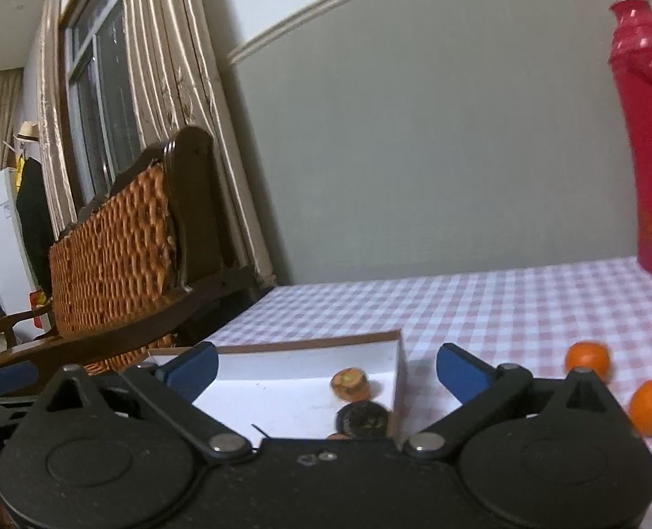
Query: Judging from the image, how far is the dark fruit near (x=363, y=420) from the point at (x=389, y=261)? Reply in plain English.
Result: ~43 cm
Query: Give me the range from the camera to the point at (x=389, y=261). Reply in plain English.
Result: Estimated at 62 cm.
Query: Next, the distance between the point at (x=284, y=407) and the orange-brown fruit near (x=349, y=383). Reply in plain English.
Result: That's roughly 7 cm.
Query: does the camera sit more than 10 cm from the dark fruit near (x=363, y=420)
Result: Yes.
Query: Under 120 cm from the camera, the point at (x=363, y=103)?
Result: Yes.
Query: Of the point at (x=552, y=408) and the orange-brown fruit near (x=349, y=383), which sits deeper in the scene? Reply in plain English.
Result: I think the orange-brown fruit near (x=349, y=383).
